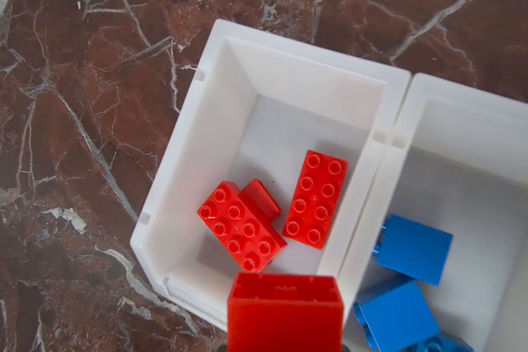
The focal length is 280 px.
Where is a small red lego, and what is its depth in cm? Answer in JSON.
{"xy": [315, 200], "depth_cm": 20.9}
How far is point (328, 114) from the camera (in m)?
0.224
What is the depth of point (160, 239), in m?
0.186
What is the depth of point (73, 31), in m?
0.303
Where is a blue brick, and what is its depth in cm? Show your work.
Location: (390, 309)
Edge pixels: (364, 329), (425, 301)
Apparent span = √((425 - 364)² + (329 - 301)²) = 67 px
Real span ≈ 4.1 cm
Distance = focal length · real span / apparent span = 280 · 4.1 / 67 = 17.1 cm
